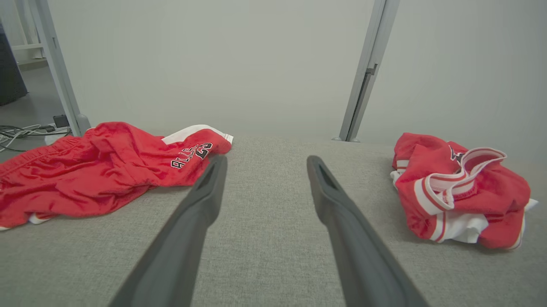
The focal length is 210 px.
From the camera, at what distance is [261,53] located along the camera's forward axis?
2.096 feet

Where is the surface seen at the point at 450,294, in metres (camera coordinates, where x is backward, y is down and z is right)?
(-0.183, 0.137, 0.166)

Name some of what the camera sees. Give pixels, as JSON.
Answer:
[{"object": "floor", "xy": [43, 95]}]

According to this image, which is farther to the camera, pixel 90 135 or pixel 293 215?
pixel 90 135

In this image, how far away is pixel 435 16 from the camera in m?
0.566

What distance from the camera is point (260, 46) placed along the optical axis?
0.631 m

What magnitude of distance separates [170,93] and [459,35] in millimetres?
920

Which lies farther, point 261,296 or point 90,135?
point 90,135

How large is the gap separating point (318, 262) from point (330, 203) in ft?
0.522

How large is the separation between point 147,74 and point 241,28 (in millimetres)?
351

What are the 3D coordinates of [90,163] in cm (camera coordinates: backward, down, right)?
(-29.9, 2.4, -26.5)

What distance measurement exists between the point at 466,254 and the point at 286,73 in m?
0.595

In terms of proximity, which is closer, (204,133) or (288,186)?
(288,186)

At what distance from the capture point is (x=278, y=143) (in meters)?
0.427

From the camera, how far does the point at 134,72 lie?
0.683 m

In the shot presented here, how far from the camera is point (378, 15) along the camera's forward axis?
57.8cm

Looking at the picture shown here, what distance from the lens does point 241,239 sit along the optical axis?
219 millimetres

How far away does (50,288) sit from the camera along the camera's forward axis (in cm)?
16.7
